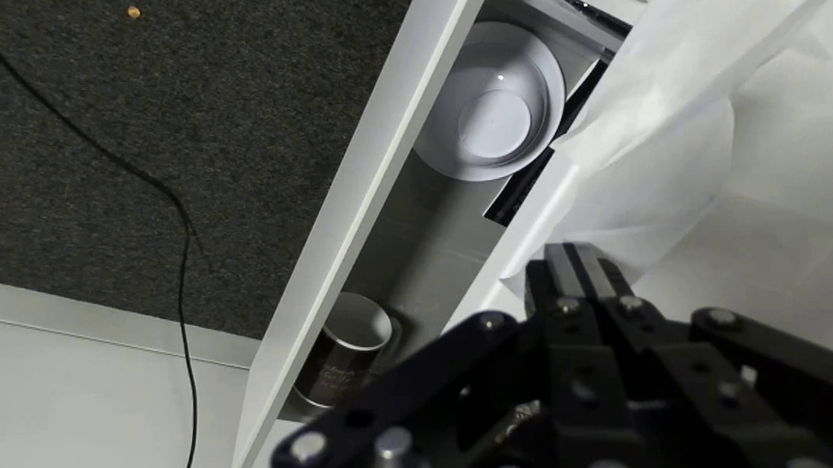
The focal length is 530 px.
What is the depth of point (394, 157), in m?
0.401
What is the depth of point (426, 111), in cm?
39.4
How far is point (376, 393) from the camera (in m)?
0.096
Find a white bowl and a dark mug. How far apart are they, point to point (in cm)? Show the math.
White bowl: at (495, 119), depth: about 49.3 cm
Dark mug: at (344, 348), depth: about 56.2 cm
Offset in the image plane: about 27.7 cm
Depth offset = 56.2 - 49.3 = 6.9 cm
Total distance = sqrt(offset in the image plane^2 + depth offset^2) = sqrt(27.7^2 + 6.9^2) = 28.5 cm
